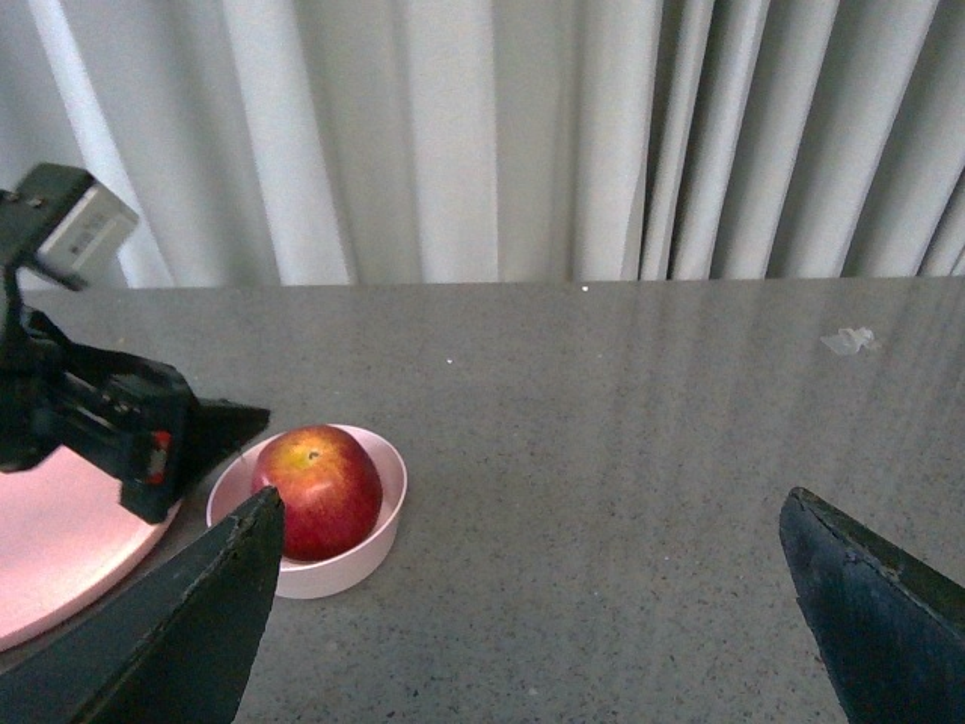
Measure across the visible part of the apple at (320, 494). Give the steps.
Real span ≈ 8.0 cm
Endpoints: (289, 431), (349, 550)
Span in pixels = √((349 - 289)² + (550 - 431)²) = 133 px
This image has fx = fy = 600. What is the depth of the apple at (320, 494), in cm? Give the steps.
Distance = focal length · real span / span in pixels = 600 · 8.0 / 133 = 36.1 cm
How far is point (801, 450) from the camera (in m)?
0.46
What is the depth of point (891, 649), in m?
0.08
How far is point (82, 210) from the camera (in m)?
0.24
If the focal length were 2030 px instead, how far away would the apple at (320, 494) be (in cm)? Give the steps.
Distance = focal length · real span / span in pixels = 2030 · 8.0 / 133 = 122.1 cm
